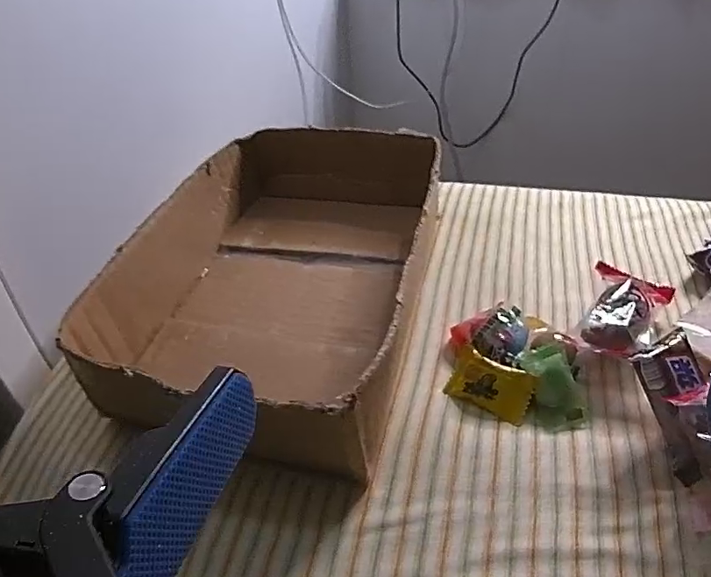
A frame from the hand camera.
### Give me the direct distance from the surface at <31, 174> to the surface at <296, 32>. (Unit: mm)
409mm

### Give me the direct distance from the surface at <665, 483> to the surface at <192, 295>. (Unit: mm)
309mm

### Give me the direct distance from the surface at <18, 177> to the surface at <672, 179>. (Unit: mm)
811mm

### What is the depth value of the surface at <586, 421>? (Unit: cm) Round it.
25cm

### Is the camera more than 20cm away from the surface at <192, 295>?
yes

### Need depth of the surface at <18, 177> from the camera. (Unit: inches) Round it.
11in

